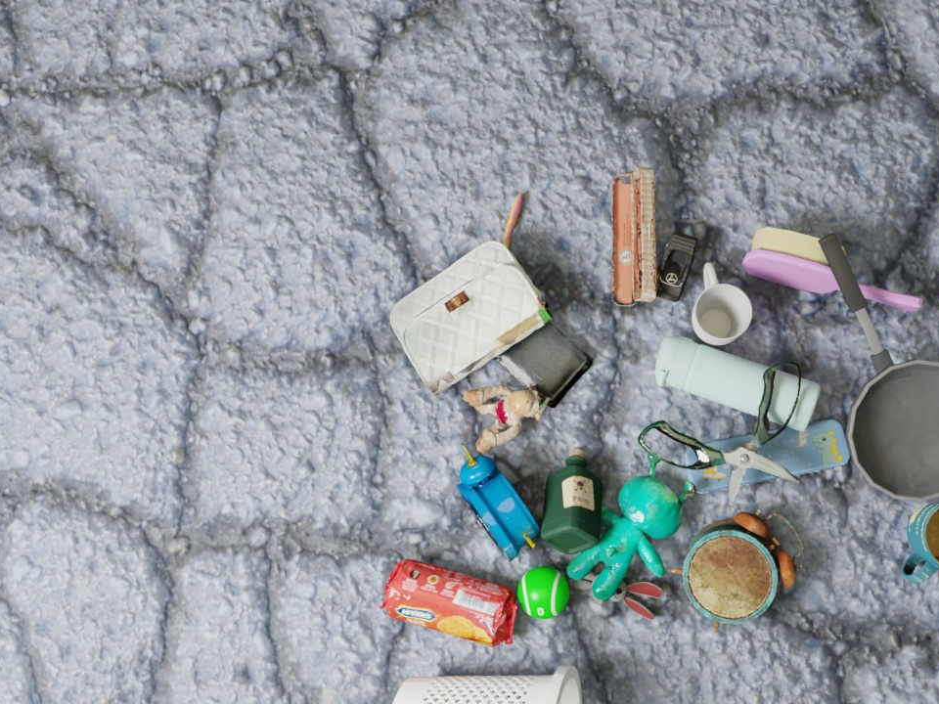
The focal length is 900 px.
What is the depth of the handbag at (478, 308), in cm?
118.2
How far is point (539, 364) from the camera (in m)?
1.188
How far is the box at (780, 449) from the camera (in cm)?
115.6
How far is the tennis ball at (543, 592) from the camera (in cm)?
113.5
